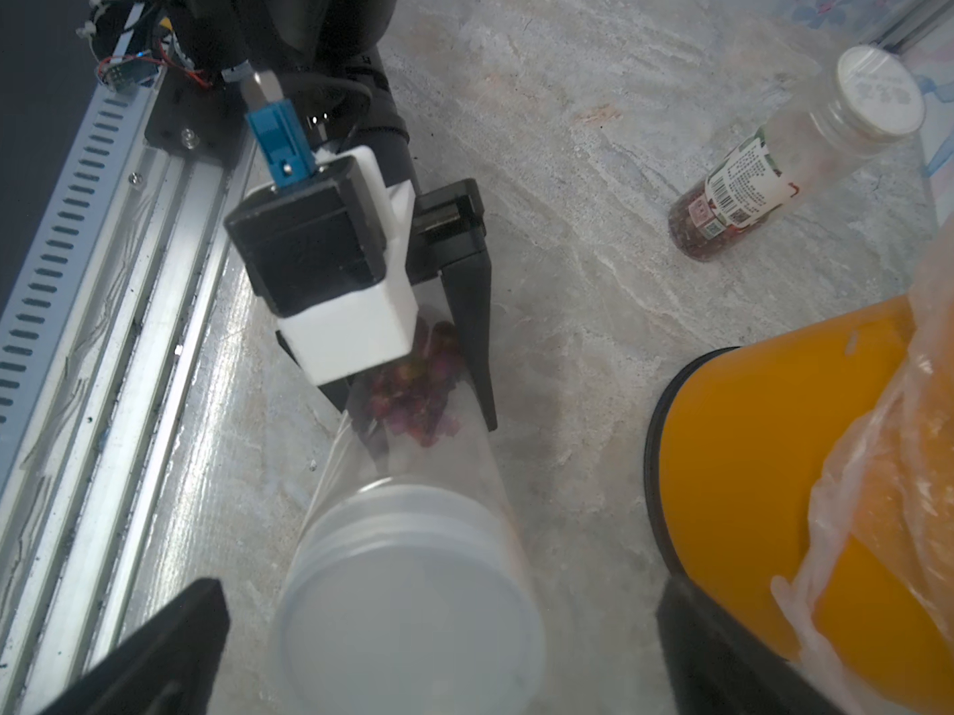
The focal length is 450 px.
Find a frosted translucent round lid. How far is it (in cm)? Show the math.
Pixel: (875, 82)
Edges: (846, 50), (914, 131)
Span in pixels = sqrt((914 - 846)**2 + (131 - 50)**2) = 106 px
Real span ~ 6.4 cm
Depth = focal length * real span / span in pixels = 450 * 6.4 / 106 = 27.2 cm
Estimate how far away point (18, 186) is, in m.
0.335
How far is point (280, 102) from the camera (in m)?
0.109
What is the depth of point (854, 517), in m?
0.198
